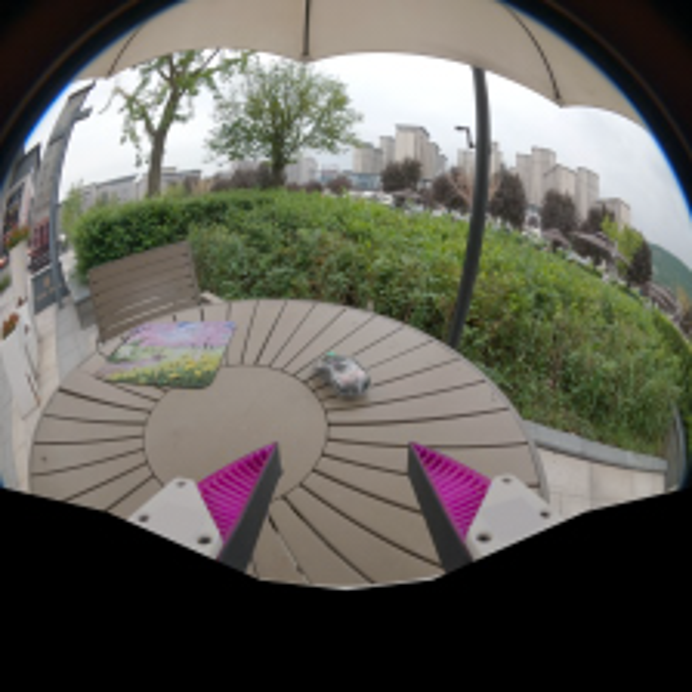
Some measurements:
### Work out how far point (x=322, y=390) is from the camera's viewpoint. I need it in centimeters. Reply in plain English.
Along the camera's viewing axis, point (x=322, y=390) is 39 centimeters out.

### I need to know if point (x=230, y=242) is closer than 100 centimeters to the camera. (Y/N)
N

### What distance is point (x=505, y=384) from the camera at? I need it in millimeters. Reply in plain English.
The estimated depth of point (x=505, y=384) from the camera is 1529 millimeters.

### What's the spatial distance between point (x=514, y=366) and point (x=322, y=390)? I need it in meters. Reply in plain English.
The distance separating point (x=514, y=366) and point (x=322, y=390) is roughly 1.61 meters.

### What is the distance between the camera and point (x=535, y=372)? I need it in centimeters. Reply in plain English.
The depth of point (x=535, y=372) is 150 centimeters.

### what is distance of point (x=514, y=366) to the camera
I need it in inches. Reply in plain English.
Point (x=514, y=366) appears at a camera distance of 60 inches.

